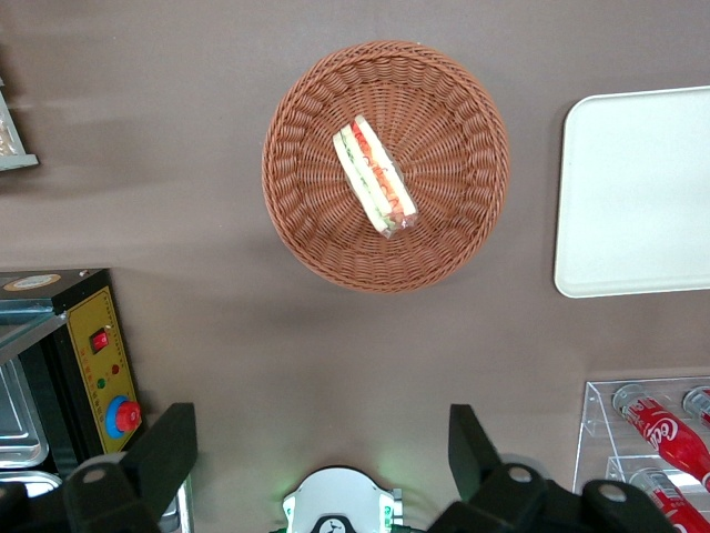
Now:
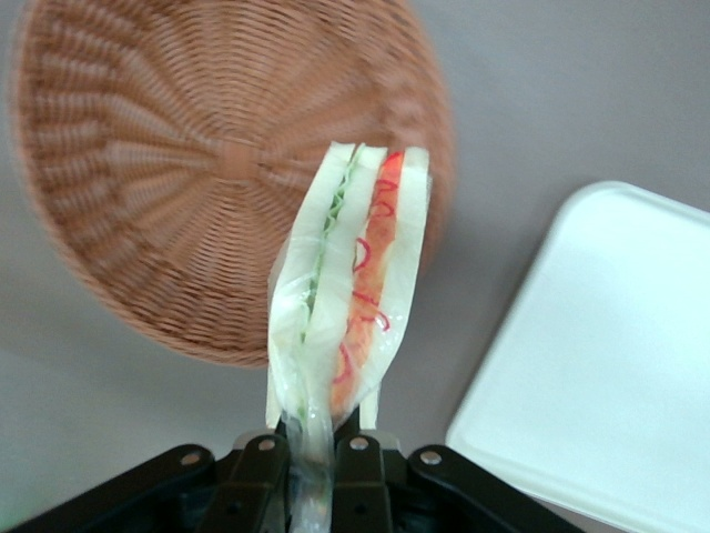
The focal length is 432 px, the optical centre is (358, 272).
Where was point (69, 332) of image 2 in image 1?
[305, 324]
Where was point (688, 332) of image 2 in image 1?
[664, 159]
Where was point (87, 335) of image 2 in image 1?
[316, 321]
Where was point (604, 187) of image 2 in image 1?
[582, 102]
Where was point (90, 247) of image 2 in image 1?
[321, 255]
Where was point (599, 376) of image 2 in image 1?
[627, 207]
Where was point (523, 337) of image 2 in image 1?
[573, 203]
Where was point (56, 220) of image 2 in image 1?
[302, 246]
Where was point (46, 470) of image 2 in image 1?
[313, 425]
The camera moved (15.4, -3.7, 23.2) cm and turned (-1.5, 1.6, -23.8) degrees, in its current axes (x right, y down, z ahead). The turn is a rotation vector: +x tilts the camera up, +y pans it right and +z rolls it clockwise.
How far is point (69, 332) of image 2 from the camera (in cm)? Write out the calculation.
In image 1: (305, 324)
Lens distortion: small
Corrected for the turn = (305, 324) rotated by (1.5, -1.6, 23.8) degrees = (279, 285)
Disparity in x = 279 - 69 = 210 px
Pixels from centre = 279 - 358 = -79 px
Depth = (focal length * move right - pixels from centre * move ahead) / disparity = (432 * 15.4 - (-79) * 23.2) / 210 = (6652.8 - (-1832.8)) / 210 = 8485.6 / 210 = 40.4 cm
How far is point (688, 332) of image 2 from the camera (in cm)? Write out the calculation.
In image 1: (664, 159)
Lens distortion: small
Corrected for the turn = (664, 159) rotated by (1.5, -1.6, 23.8) degrees = (669, 278)
Disparity in y = 278 - 332 = -54 px
Pixels from centre = 278 - 272 = 6 px
Depth = (focal length * move down - pixels from centre * move ahead) / disparity = (432 * (-3.7) - 6 * 23.2) / (-54) = (-1598.4 - 139.2) / (-54) = -1737.6 / (-54) = 32.2 cm
